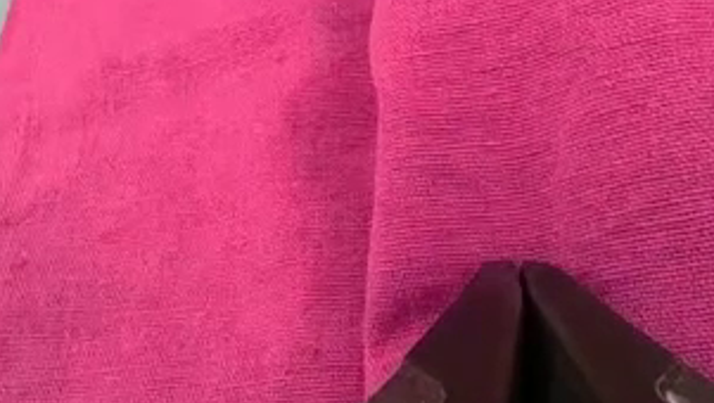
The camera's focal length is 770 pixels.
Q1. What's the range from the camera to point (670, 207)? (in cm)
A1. 9.7 cm

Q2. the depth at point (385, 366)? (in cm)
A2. 11.0 cm

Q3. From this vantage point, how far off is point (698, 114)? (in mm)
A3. 100 mm

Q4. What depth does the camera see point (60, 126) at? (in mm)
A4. 157 mm

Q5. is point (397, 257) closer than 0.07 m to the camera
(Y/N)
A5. N

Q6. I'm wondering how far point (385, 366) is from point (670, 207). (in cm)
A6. 4.5 cm

